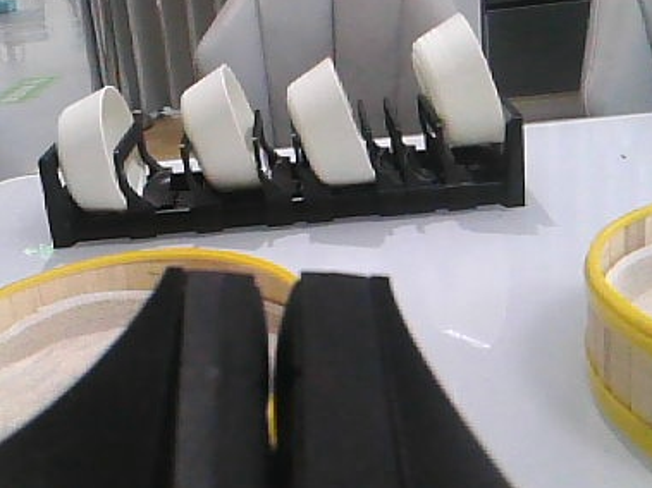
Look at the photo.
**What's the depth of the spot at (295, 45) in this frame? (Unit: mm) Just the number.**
1559

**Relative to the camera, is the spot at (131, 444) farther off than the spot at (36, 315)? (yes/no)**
No.

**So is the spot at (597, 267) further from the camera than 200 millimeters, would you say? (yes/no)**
Yes.

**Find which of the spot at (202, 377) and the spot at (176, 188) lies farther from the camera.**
spot at (176, 188)

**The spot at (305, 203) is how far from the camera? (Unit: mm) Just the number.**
714

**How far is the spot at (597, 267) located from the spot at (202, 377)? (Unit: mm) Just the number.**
401

